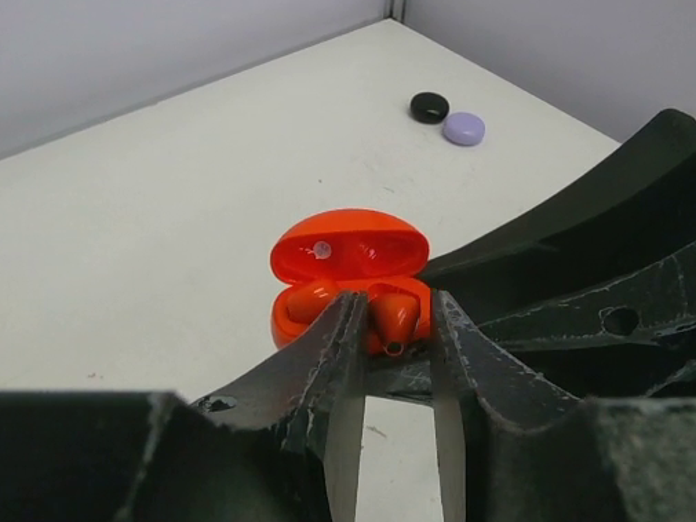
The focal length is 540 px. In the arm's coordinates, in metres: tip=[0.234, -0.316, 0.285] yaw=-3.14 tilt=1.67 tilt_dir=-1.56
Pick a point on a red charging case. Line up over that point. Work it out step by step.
Red charging case: at (367, 252)
Spot straight below the gripper: (394, 320)
Error right in the image ≈ -0.009 m
Error up in the image ≈ 0.019 m
Image right, in the arm's axes = (cos(yaw), sin(yaw)) = (cos(-3.14), sin(-3.14)) = (-1.000, -0.002)
Image up, in the arm's axes = (-sin(yaw), cos(yaw)) = (0.002, -1.000)
Move = error right × image right + error up × image up = -0.009 × (-1.000, -0.002) + 0.019 × (0.002, -1.000) = (0.009, -0.019) m
Goal = tip + move = (0.234, -0.316) + (0.009, -0.019) = (0.243, -0.335) m
Distance to move = √(0.009² + (-0.019)²) = 0.021 m
Lined up already (within 0.02 m)? 0.021 ≥ 0.02, so no
